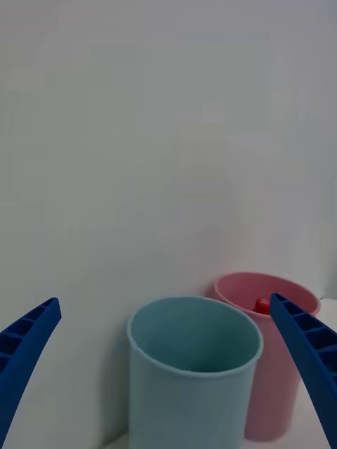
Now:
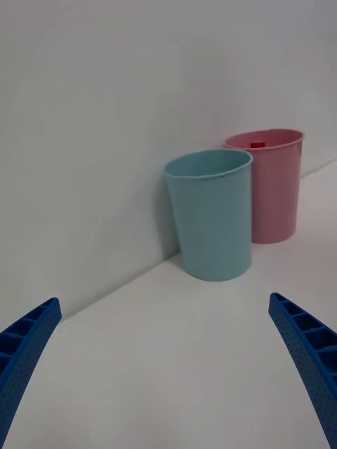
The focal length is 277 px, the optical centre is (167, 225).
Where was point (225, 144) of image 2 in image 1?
[216, 289]
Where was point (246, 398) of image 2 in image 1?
out of view
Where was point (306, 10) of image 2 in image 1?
[311, 157]
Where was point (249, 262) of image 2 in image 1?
out of view
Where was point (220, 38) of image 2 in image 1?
[230, 166]
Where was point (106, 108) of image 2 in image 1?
[65, 228]
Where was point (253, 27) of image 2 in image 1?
[264, 162]
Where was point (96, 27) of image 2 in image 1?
[80, 122]
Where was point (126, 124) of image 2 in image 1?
[91, 252]
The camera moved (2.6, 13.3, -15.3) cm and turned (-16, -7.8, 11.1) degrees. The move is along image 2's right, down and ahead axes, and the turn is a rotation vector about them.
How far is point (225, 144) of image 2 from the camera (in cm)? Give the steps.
Match in image 1: (216, 289)
Lens distortion: small
Corrected for the turn = (216, 289) rotated by (16, 7.8, -11.1) degrees = (259, 197)
Parallax in y = 197 − 144 = 53 px
Pixels from centre = 197 − 225 = -28 px
Depth = (focal length × move down − pixels from centre × move ahead) / parallax = (277 × 13.3 − (-28) × (-15.3)) / 53 = (3684.1 − 428.4) / 53 = 3255.7 / 53 = 61.4 cm
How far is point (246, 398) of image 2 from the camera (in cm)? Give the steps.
Match in image 1: out of view, so can't triangulate
Estimated depth ≈ 33.7 cm
